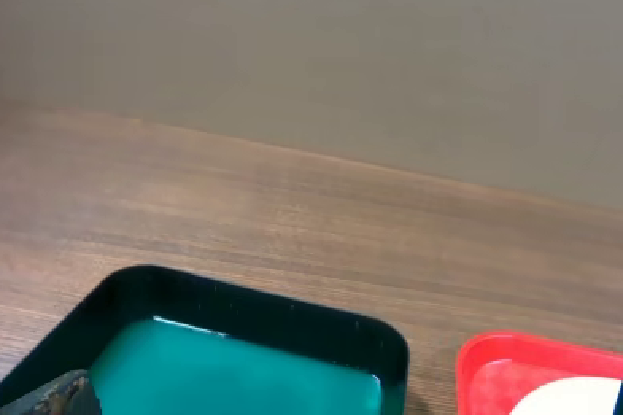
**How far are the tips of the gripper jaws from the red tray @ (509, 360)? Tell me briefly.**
I'd put it at 29.0 centimeters.

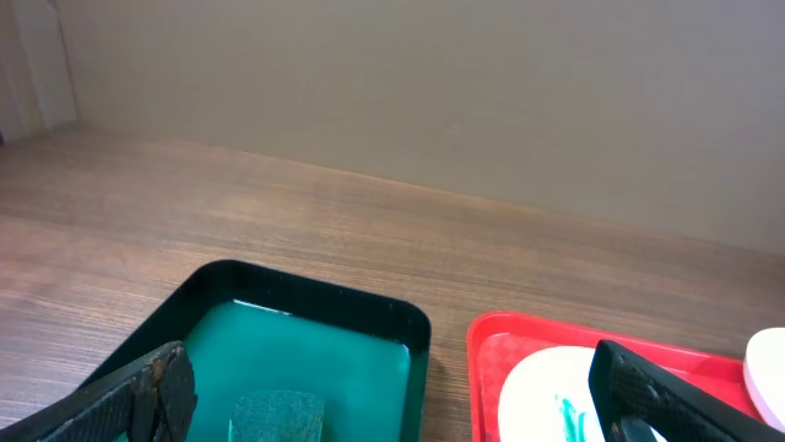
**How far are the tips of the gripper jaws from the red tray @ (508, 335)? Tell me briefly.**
I'd put it at 28.9 centimeters.

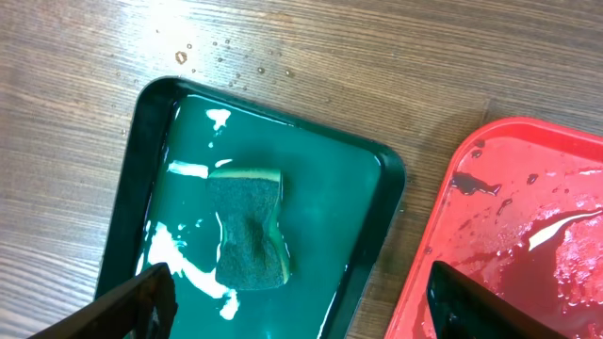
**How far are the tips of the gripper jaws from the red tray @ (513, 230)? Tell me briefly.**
I'd put it at 22.6 centimeters.

